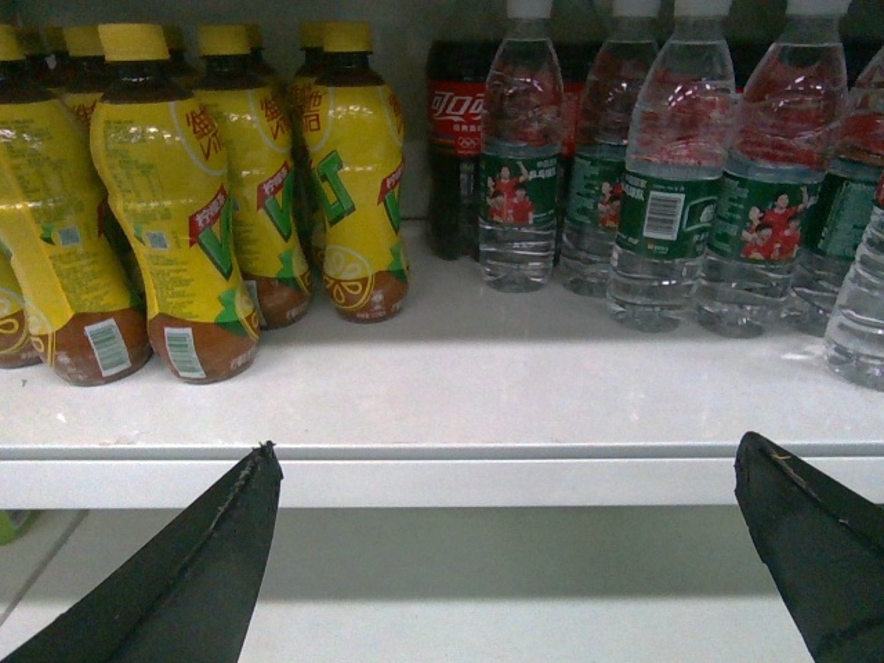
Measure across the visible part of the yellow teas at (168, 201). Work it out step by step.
Physical span ≈ 6.2 cm
Edge pixels: (117, 217), (229, 182)
Span in pixels = √((229 − 117)² + (217 − 182)²) = 117 px
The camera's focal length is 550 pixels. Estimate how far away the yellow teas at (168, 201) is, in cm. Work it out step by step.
Distance from the camera = focal length × physical span / span in pixels = 550 × 6.2 / 117 = 29.1 cm
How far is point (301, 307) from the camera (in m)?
0.42
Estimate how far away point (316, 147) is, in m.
0.35
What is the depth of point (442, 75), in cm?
44.6
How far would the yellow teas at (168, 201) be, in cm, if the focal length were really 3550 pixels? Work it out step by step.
Distance from the camera = focal length × physical span / span in pixels = 3550 × 6.2 / 117 = 188.1 cm
